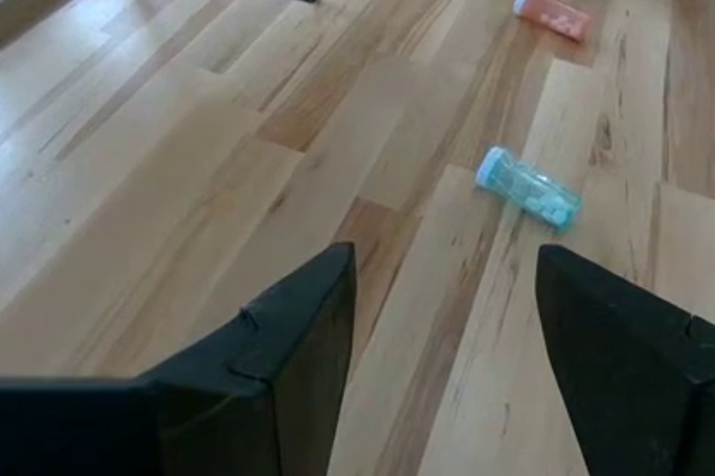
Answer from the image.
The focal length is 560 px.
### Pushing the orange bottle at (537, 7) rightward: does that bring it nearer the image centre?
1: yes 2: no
2: no

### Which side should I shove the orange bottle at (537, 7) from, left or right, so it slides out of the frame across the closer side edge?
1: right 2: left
2: left

